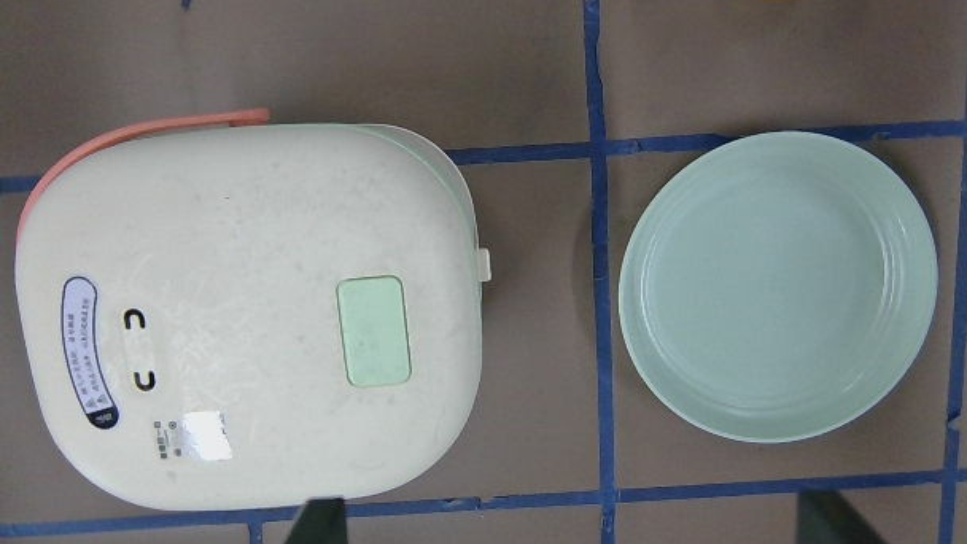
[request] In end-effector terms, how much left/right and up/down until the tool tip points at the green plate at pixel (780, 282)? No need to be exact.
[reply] Move 16 cm to the right and 0 cm up.
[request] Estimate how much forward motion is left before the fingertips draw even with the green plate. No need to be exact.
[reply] Estimated 32 cm.
